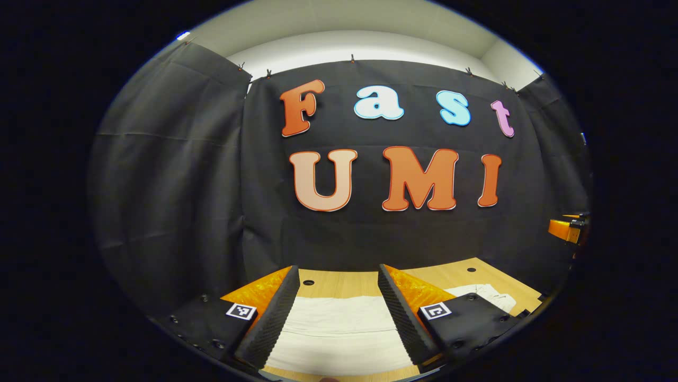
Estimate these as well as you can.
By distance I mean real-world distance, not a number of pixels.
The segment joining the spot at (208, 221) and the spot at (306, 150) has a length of 61 cm.
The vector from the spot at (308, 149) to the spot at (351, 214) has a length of 41 cm.
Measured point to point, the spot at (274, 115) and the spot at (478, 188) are 116 cm apart.
